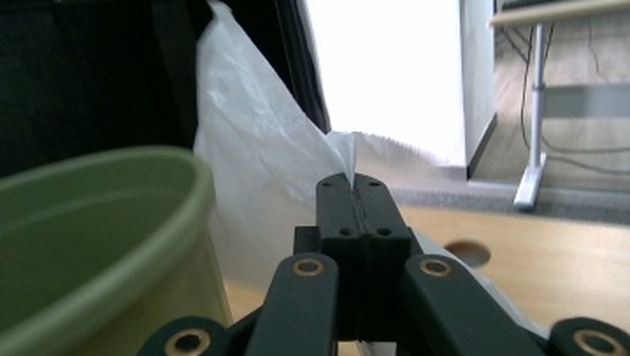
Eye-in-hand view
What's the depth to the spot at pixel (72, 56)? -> Roughly 118.9 cm
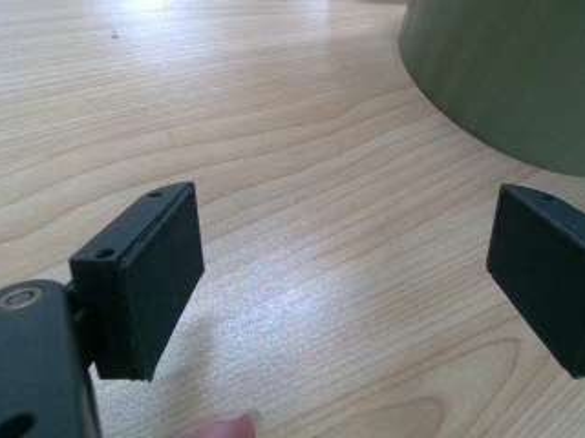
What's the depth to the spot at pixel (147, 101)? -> Roughly 17.9 cm
